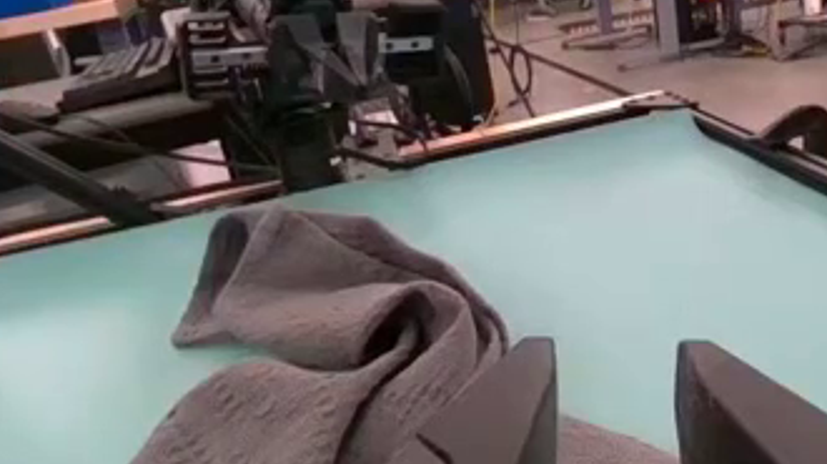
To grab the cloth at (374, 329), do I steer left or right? left
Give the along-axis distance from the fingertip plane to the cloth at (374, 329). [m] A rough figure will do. ~0.32 m
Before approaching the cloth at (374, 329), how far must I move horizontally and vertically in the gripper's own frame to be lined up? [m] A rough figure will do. left by 0.10 m, then down by 0.16 m
